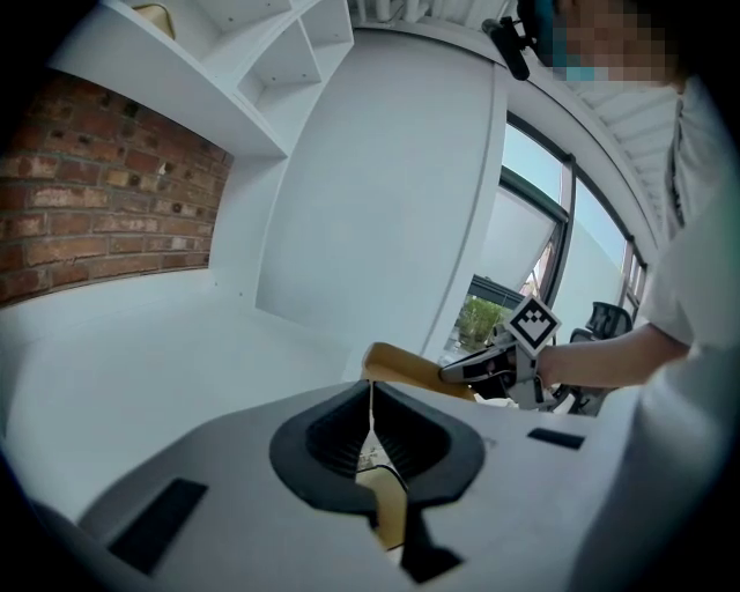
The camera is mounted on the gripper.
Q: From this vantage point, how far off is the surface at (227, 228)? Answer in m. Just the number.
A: 0.487
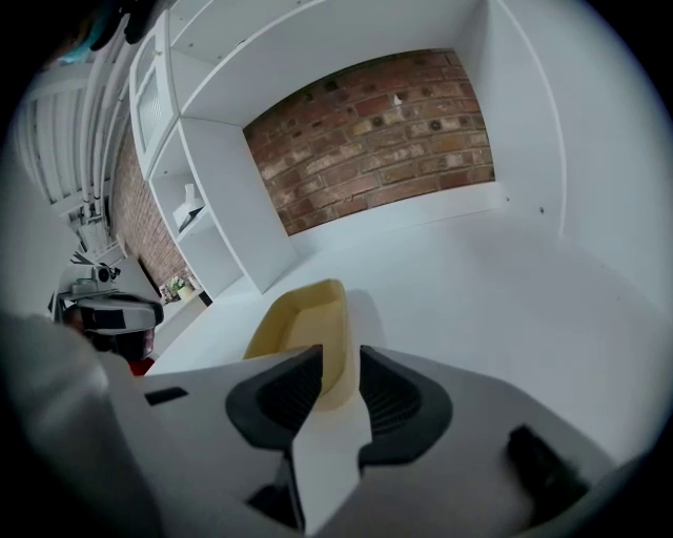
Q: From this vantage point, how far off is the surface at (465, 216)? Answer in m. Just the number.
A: 0.359
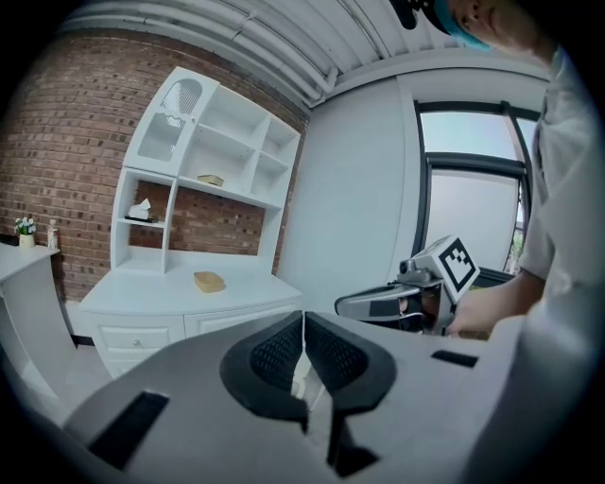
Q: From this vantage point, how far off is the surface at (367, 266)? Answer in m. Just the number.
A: 0.909
